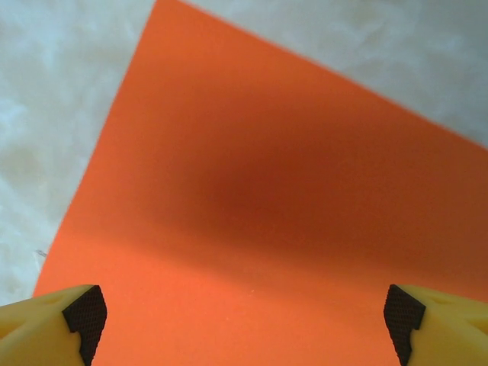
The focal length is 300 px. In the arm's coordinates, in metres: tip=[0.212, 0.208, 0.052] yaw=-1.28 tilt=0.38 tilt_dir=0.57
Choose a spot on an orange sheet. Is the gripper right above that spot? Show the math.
Orange sheet: pixel (258, 194)
Where the gripper would land: (255, 254)
Offset right in the image ≈ 0.001 m
Offset up in the image ≈ 0.028 m
Image right, in the arm's axes = (cos(yaw), sin(yaw)) = (cos(-1.28), sin(-1.28)) = (0.287, -0.958)
Image up, in the arm's axes = (-sin(yaw), cos(yaw)) = (0.958, 0.287)
Move = offset right * image right + offset up * image up = 0.001 * (0.287, -0.958) + 0.028 * (0.958, 0.287) = (0.027, 0.007) m
Goal = tip + move = (0.212, 0.208) + (0.027, 0.007) = (0.239, 0.215) m
Length of the move = sqrt(0.027^2 + 0.007^2) = 0.028 m
Lined up (within 0.02 m)? 0.028 >= 0.02, so no
